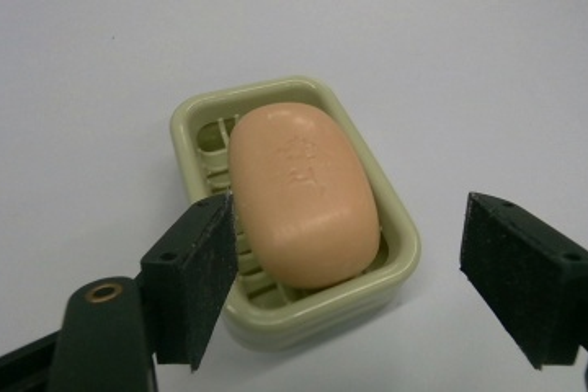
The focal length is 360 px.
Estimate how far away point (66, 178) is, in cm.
18.3
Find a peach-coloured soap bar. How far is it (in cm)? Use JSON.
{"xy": [306, 208], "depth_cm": 13.4}
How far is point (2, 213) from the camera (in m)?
0.170
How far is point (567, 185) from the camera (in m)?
0.211
